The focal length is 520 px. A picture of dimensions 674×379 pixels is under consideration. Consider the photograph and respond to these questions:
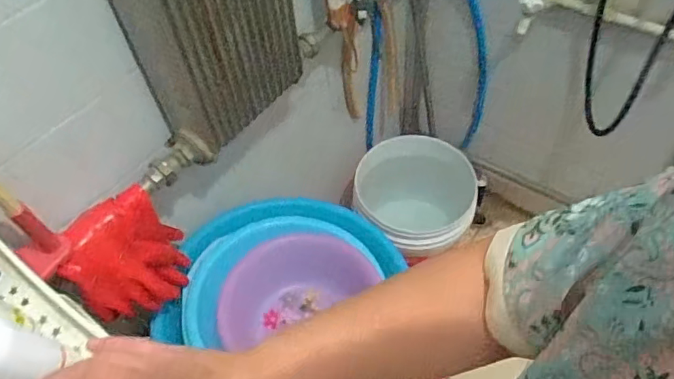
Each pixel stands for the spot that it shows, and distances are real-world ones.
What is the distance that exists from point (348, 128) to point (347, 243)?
0.48 metres

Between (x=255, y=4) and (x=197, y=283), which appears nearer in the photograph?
(x=255, y=4)

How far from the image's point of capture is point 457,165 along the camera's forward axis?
141.7 cm

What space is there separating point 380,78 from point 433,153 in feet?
0.82

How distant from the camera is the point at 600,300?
0.28 meters

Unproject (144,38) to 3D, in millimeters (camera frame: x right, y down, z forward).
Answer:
(-263, -207, 719)

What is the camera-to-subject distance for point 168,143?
883mm

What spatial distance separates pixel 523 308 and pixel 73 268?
0.61 metres

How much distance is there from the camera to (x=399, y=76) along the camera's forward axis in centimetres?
134.9

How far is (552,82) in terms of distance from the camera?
47.37 inches

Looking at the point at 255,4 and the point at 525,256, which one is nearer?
the point at 525,256

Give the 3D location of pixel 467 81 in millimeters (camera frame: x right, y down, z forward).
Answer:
(365, -301, 1448)

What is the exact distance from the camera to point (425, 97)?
1.47 meters

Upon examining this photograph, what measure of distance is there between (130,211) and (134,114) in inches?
6.36

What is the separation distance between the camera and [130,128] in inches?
32.31

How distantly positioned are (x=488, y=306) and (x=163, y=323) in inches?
27.20

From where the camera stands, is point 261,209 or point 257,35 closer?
point 257,35

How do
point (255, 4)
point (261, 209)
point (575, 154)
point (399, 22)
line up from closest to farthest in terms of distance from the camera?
point (255, 4) < point (261, 209) < point (399, 22) < point (575, 154)

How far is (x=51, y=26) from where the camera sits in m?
0.67

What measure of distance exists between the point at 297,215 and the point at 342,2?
1.386 ft

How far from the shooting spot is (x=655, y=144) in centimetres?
131.9

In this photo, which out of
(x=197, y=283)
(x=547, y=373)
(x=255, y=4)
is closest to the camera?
(x=547, y=373)

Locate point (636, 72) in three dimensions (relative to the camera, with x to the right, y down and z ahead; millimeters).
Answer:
(622, -242, 1074)
